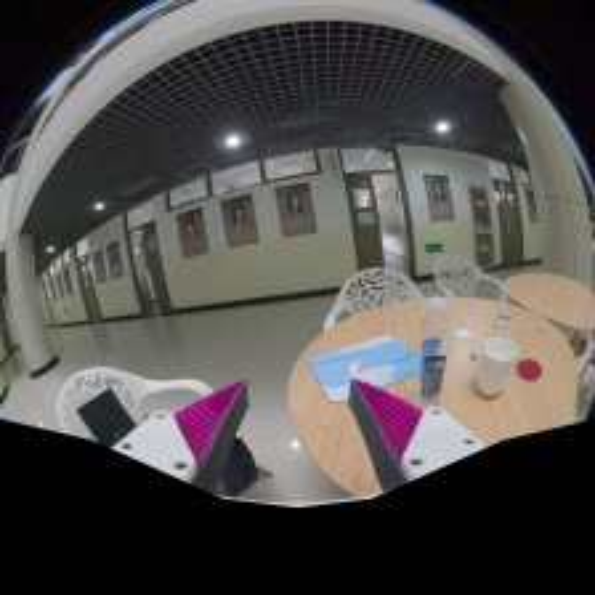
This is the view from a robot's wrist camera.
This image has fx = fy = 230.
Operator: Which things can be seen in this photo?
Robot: There are round wooden tables, white patterned chairs, a clear bottle, a white cup, a blue and white flat item, a dark red disc, gripper fingers, doors and framed portraits.
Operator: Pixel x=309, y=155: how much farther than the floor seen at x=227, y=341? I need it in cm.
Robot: About 67 centimeters.
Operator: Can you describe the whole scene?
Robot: A two-fingered gripper reaches towards a round light-wood table holding a bottle, a white cup and a few flat items, with white openwork chairs nearby. Behind it is a shiny floor and a long wall with doors and framed portraits, under a dark grid ceiling with bright lights. The wide fisheye view is surrounded by black at the edges.
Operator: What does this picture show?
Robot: It shows a fisheye view of a gripper with magenta fingers in front of a round wooden table in a large indoor hallway.
